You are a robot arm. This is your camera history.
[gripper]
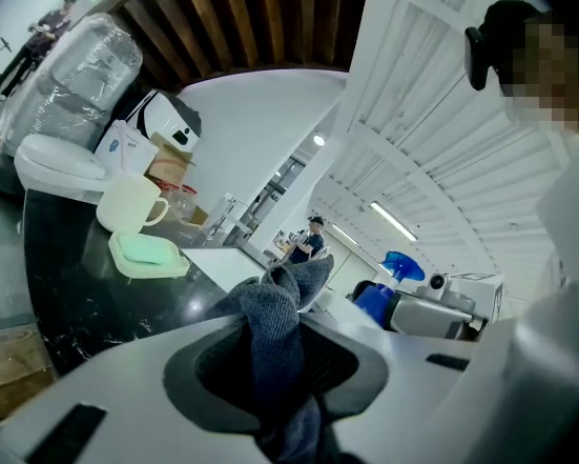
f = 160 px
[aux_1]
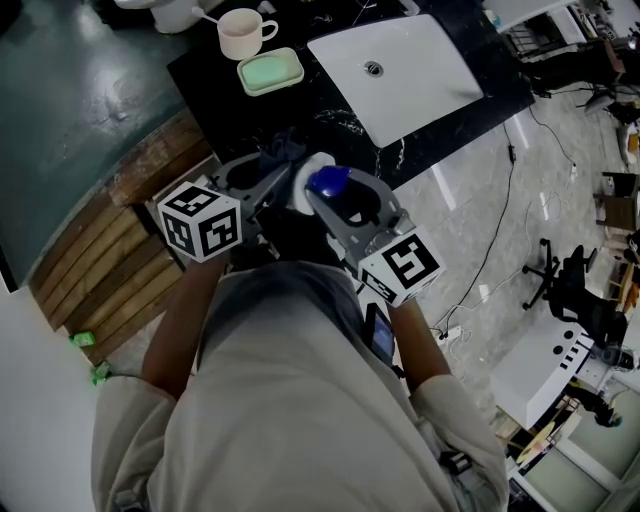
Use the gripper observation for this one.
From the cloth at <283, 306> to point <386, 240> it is 4859 millimetres.
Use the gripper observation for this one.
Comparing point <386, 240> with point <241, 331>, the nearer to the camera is point <241, 331>.
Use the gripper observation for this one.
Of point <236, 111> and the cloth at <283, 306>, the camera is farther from point <236, 111>.
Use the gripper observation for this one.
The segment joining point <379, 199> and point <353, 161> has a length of 992 millimetres.
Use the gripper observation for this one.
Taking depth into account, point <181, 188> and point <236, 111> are 923 millimetres apart.
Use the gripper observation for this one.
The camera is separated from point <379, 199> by 3072 millimetres.
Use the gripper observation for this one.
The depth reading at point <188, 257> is 305 millimetres.
